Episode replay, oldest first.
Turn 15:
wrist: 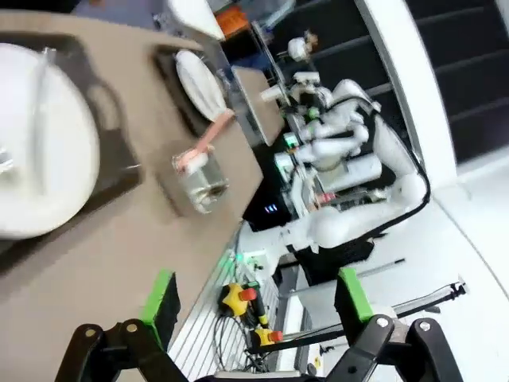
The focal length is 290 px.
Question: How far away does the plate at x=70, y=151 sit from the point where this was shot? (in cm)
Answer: 33.1 centimetres or so.

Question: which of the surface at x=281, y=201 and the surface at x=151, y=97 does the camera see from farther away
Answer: It's the surface at x=281, y=201.

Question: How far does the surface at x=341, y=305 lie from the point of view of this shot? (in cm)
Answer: The surface at x=341, y=305 sits about 12.9 centimetres away.

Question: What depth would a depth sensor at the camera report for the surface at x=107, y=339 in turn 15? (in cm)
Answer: Maybe 8.8 centimetres.

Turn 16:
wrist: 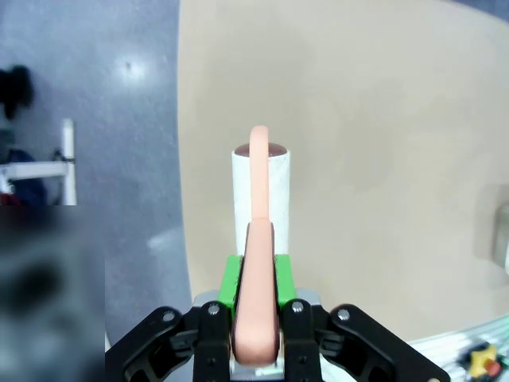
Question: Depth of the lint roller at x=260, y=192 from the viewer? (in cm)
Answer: Close to 17.5 centimetres.

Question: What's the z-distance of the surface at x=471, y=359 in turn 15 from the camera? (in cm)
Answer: Close to 149.3 centimetres.

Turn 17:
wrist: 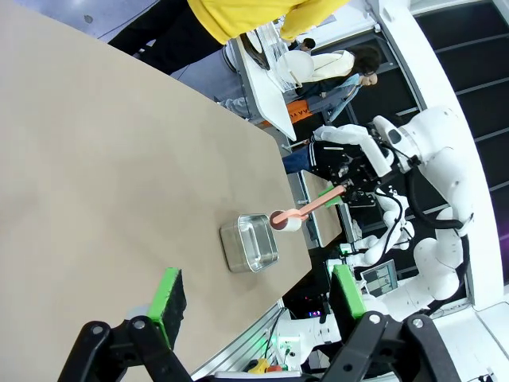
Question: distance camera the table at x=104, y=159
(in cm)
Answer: It's about 38.7 centimetres away.

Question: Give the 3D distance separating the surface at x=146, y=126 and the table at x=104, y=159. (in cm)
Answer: approx 13.4 centimetres

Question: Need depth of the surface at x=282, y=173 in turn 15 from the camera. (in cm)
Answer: Somewhere near 209.5 centimetres.

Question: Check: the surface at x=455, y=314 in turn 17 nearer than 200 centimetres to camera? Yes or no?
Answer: no

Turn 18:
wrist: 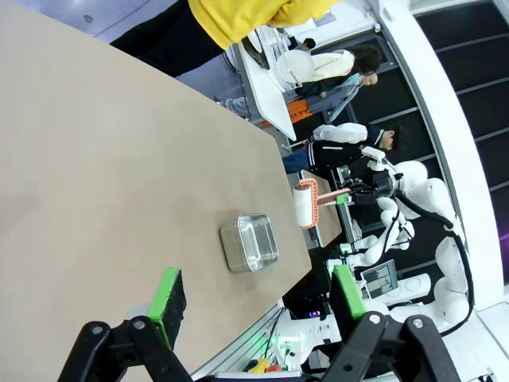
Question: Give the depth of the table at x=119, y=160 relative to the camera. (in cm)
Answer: About 41.3 centimetres.

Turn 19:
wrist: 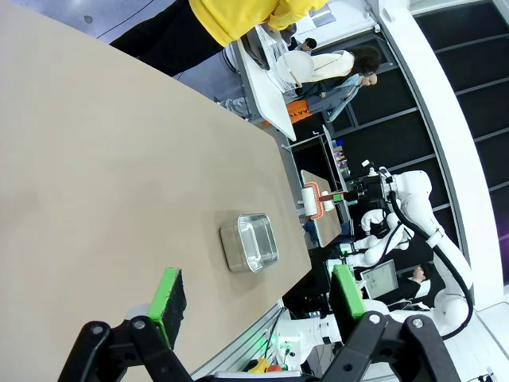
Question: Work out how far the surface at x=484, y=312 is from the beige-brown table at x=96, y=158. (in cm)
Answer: They're about 522.1 centimetres apart.

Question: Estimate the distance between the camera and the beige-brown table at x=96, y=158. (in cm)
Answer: 37.3 centimetres or so.

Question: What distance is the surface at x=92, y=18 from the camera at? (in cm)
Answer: Somewhere near 146.5 centimetres.

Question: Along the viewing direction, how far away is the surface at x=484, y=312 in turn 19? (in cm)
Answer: 326.3 centimetres, roughly.

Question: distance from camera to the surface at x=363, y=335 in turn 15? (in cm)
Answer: 8.9 centimetres, roughly.

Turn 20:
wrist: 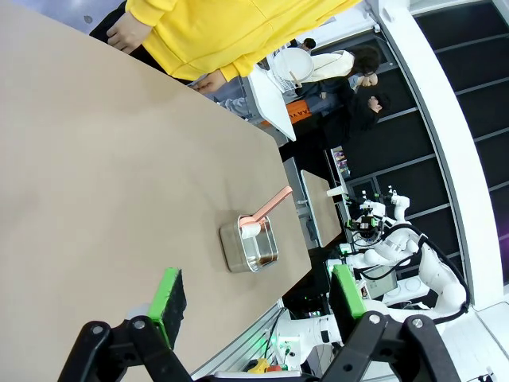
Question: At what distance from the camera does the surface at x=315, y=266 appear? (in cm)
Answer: The surface at x=315, y=266 sits about 200.1 centimetres away.

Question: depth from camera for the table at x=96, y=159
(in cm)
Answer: Around 37.2 centimetres.

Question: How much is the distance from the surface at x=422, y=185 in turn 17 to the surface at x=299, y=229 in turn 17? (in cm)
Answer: Just about 358.1 centimetres.

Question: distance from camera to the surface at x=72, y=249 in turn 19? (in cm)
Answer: 29.9 centimetres.

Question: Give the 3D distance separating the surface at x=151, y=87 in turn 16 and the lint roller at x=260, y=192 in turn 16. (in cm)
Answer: Around 122.1 centimetres.

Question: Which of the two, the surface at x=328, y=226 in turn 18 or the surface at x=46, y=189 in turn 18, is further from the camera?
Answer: The surface at x=328, y=226 in turn 18 is deeper.

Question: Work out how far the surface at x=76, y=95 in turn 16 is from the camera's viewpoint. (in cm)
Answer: Roughly 121.1 centimetres from the viewpoint.

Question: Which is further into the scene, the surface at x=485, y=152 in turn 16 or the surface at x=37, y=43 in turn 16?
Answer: I'd go with the surface at x=37, y=43 in turn 16.

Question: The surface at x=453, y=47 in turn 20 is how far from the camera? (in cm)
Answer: It's 328.6 centimetres away.

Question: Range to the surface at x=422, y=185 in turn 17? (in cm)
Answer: Close to 385.3 centimetres.

